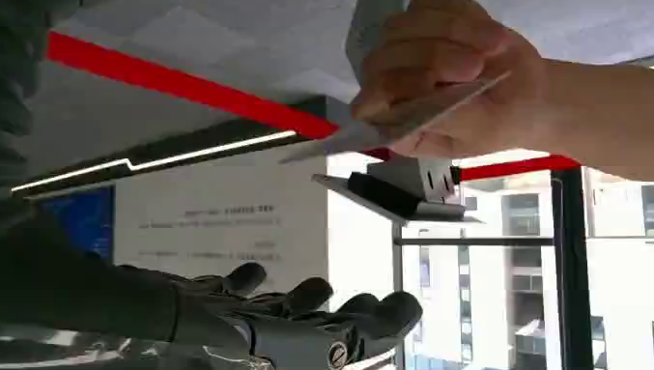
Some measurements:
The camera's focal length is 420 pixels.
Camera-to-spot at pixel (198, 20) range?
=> The camera is 203cm from the spot at pixel (198, 20).
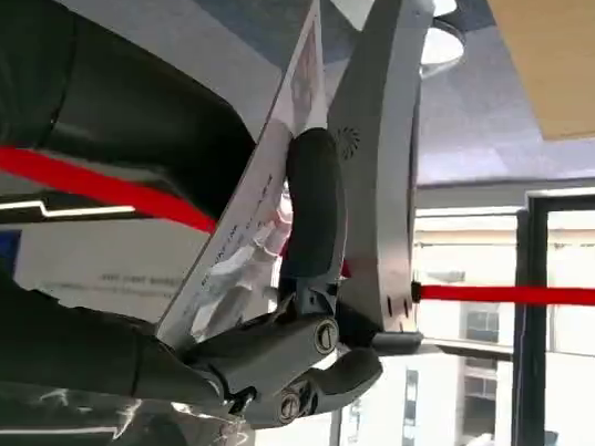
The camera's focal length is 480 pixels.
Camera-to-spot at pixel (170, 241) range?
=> The camera is 338cm from the spot at pixel (170, 241).
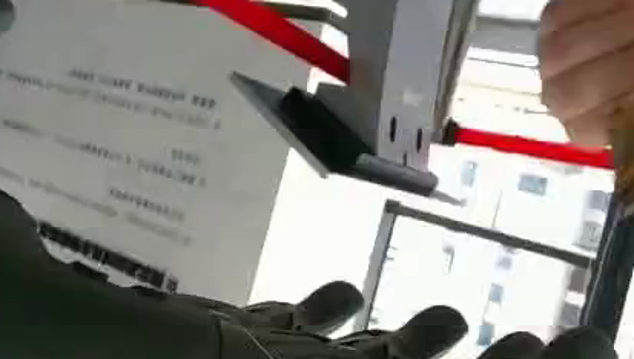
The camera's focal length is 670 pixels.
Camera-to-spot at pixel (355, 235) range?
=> The camera is 351cm from the spot at pixel (355, 235).
